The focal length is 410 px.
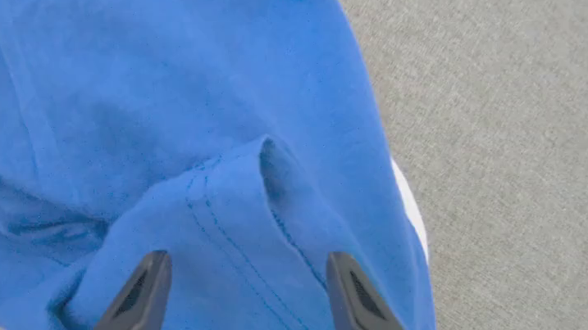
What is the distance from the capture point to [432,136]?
0.691 ft

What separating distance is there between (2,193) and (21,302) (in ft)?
0.114

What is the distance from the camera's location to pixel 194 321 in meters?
0.114

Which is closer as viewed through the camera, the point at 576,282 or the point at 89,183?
the point at 89,183

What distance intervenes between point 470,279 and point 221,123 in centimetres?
15.5

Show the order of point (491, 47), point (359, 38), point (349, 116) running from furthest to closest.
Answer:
point (491, 47), point (359, 38), point (349, 116)

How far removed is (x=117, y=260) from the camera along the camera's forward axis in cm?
10.9

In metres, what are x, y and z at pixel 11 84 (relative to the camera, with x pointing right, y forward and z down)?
(-0.081, 0.110, -0.024)

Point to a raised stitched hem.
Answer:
(251,278)

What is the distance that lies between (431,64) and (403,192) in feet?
0.222

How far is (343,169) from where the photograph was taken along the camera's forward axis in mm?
138

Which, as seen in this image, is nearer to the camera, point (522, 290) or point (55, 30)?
point (55, 30)

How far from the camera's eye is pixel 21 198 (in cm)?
11.6

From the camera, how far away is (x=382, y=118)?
0.203 meters

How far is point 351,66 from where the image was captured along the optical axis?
0.467 feet

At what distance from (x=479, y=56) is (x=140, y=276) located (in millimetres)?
208

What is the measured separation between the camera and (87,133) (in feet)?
0.374

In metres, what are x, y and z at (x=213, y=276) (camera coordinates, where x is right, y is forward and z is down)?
(-0.023, 0.110, 0.031)
